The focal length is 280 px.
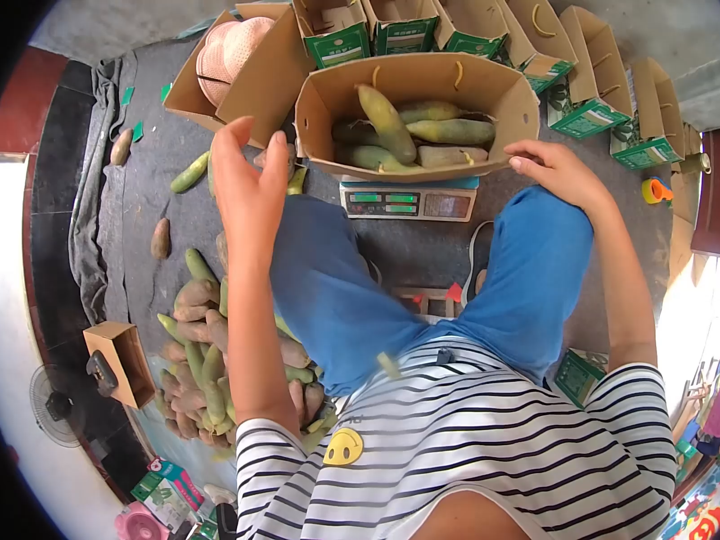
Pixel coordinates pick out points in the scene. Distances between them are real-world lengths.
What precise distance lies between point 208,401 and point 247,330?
636 millimetres

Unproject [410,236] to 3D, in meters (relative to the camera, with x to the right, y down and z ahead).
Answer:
(0.133, -0.088, 0.716)

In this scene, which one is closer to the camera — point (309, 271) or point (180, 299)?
point (309, 271)

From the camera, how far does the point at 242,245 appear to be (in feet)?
0.726

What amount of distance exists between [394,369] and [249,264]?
240mm

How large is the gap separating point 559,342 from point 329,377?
0.355 m

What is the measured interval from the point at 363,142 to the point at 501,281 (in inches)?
16.29

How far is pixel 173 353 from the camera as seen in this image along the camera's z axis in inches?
31.98

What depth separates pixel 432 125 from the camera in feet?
1.537

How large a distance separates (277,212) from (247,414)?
0.230 metres

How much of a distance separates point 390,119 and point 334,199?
0.337 m

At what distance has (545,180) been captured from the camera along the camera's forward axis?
256mm

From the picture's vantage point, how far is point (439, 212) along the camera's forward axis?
0.665 metres

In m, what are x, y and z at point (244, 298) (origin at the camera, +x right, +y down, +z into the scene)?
(-0.106, 0.026, 0.237)

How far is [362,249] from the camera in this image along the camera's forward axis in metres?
0.739

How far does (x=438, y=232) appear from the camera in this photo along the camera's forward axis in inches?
27.79

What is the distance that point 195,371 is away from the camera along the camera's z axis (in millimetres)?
779

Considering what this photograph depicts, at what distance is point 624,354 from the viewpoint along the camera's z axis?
0.669ft

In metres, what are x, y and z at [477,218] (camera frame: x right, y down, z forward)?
(0.313, -0.139, 0.685)
